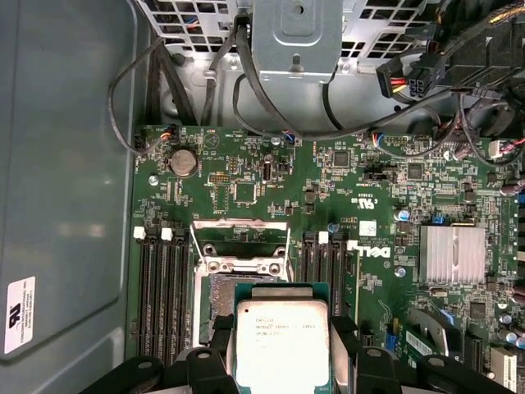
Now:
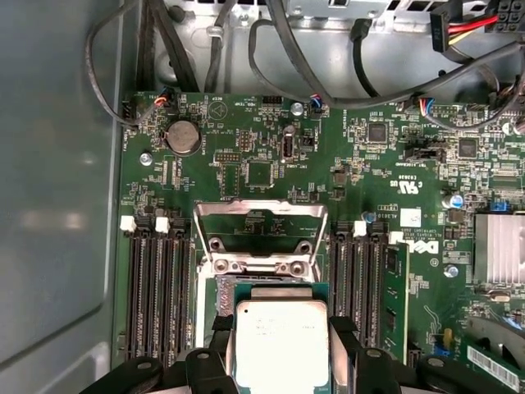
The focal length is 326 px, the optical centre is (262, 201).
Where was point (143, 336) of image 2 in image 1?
[151, 322]
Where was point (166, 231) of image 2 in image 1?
[169, 239]
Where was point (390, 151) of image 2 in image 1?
[351, 174]
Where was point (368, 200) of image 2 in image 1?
[333, 214]
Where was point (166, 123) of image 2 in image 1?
[169, 151]
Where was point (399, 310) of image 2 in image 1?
[353, 302]
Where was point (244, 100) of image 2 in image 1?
[232, 132]
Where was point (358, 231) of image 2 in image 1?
[322, 239]
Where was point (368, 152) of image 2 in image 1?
[333, 174]
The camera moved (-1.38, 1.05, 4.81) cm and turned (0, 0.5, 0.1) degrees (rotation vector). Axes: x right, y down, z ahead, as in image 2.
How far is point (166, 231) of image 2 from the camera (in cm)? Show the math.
In image 1: (169, 239)
Lens distortion: small
Without the rotation = (169, 239) rotated by (0, -0.5, -0.1) degrees = (166, 239)
Disparity in y = 239 − 231 = 8 px, too small to triangulate
Depth by eye ≈ 18.7 cm
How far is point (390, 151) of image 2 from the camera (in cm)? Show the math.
In image 1: (351, 174)
Lens distortion: small
Without the rotation = (351, 174) rotated by (0, -0.5, -0.1) degrees = (348, 174)
Disparity in x = 348 − 390 = -42 px
Pixels from centre = 348 − 262 = 86 px
Depth = (focal length × move right − pixels from centre × move ahead) / disparity = (326 × (-1.38) − 86 × 4.81) / (-42) = (-449.88 − 413.66) / (-42) = -863.54 / (-42) = 20.6 cm
